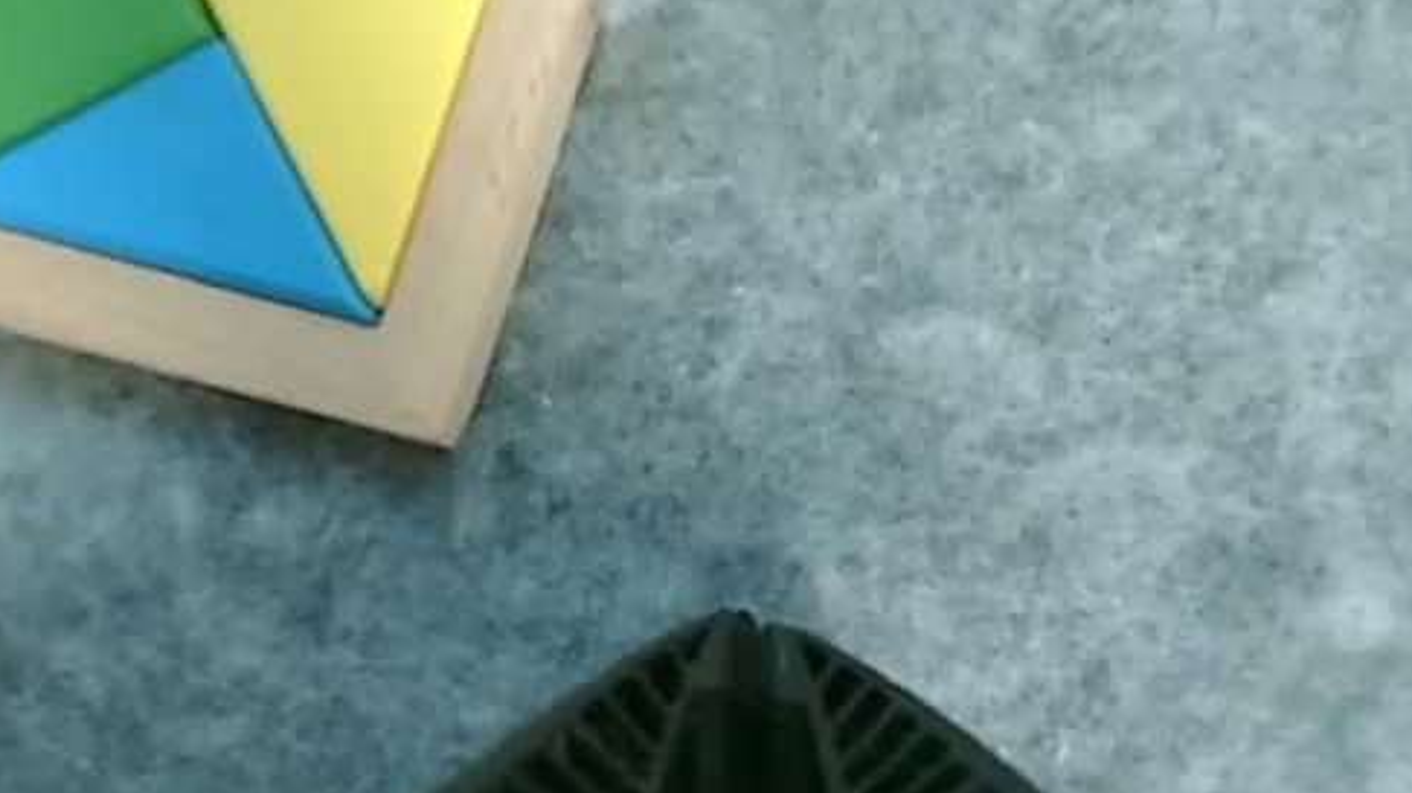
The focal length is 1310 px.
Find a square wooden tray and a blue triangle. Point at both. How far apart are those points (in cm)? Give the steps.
Square wooden tray: pixel (405, 376), depth ~ 12.7 cm
Blue triangle: pixel (172, 178), depth ~ 12.8 cm
Gap across the image ~ 3.0 cm
Depth gap = 12.8 - 12.7 = 0.1 cm
Distance = sqrt(gap across the image**2 + depth gap**2) = sqrt(3.0**2 + 0.1**2) = 3.0 cm
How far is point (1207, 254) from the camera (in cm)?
13.8
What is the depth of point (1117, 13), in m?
0.14
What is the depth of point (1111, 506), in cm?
13.4
